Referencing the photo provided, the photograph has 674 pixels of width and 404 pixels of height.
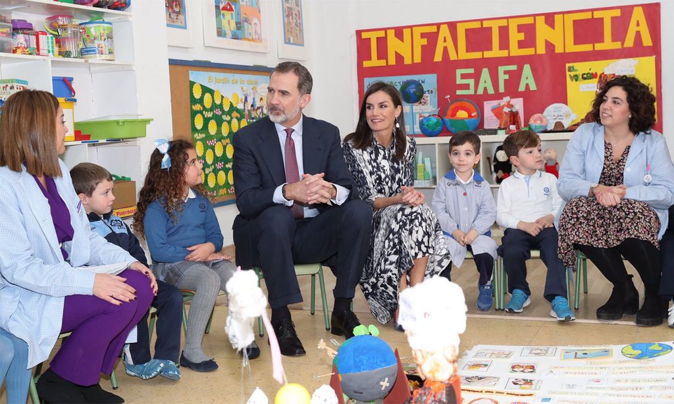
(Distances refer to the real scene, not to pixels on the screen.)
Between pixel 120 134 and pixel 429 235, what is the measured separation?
180 cm

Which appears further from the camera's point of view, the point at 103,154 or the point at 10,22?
the point at 103,154

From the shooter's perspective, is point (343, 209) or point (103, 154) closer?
point (343, 209)

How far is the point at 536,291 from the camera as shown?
12.5 ft

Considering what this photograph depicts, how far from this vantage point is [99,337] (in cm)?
222

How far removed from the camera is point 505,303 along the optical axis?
3539mm

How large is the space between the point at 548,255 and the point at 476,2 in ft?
11.0

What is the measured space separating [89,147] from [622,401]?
10.1ft

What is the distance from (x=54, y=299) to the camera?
2.17 m

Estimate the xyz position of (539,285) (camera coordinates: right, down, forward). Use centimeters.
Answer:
(114, 47, 394)

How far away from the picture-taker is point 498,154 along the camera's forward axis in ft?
18.5

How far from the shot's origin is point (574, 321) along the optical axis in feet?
10.3

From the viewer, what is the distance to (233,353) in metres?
2.89

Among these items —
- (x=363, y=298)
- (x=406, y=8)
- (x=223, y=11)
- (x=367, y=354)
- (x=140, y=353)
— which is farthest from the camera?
(x=406, y=8)

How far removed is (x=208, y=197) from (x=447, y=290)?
205 centimetres

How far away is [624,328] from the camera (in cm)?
299

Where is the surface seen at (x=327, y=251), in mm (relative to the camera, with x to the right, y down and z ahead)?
(-41, 211, 3000)

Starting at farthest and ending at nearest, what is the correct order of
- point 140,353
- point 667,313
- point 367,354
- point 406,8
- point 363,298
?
1. point 406,8
2. point 363,298
3. point 667,313
4. point 140,353
5. point 367,354

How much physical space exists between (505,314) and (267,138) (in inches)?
55.1

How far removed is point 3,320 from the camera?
210 centimetres

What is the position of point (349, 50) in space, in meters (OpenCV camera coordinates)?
(0.11, -1.40, 6.44)

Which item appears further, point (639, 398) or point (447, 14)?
point (447, 14)

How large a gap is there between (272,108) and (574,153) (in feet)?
4.74
